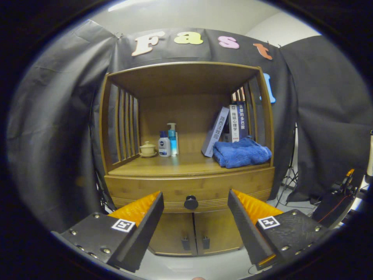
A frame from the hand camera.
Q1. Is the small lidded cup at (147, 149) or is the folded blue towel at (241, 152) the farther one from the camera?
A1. the small lidded cup

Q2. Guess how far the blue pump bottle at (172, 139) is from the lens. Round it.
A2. 62 cm

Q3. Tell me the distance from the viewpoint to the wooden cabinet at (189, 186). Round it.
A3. 32 cm

